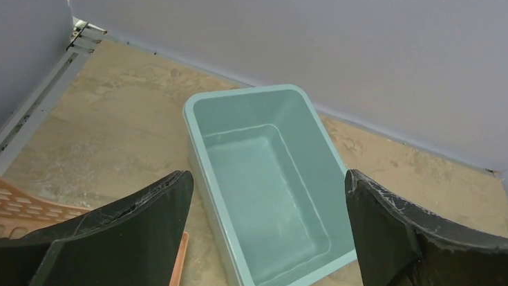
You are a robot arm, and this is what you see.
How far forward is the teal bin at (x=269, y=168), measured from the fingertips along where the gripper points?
Around 0.249 m forward.
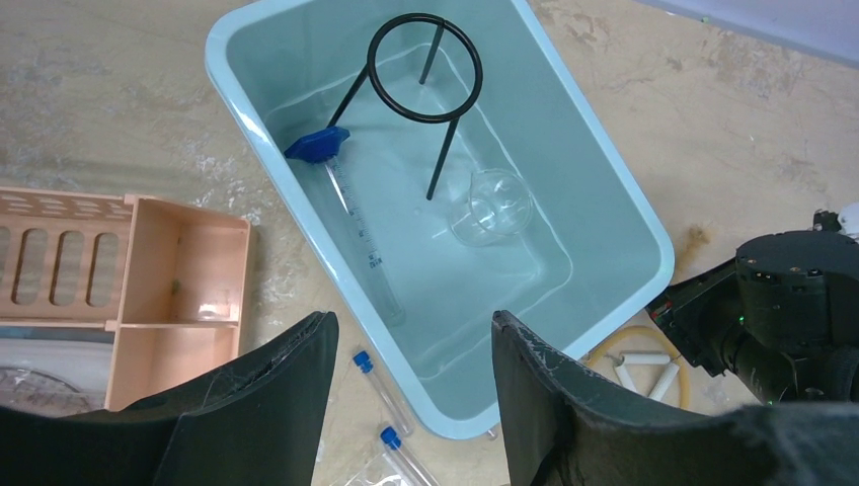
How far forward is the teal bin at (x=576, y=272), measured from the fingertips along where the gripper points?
Around 0.162 m forward.
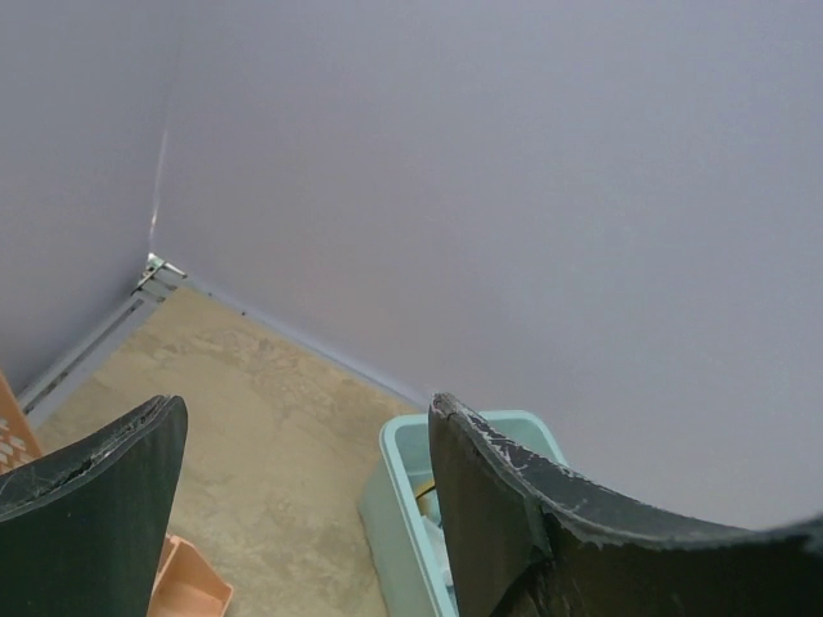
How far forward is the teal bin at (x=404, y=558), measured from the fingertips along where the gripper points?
Around 0.101 m forward.
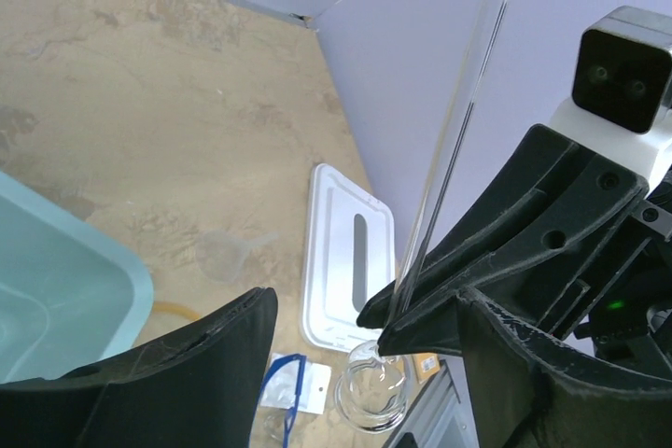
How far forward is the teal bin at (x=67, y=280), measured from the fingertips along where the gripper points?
Around 0.060 m forward.
